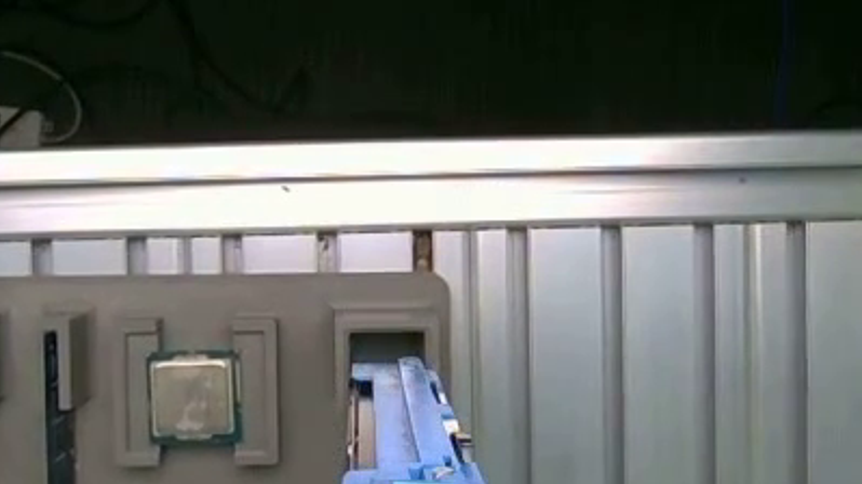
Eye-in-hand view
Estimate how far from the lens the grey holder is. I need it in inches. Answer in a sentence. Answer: The depth is 13.8in.
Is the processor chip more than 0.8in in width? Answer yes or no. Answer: yes
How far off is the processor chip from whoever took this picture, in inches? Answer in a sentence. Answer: That's 13.4in.
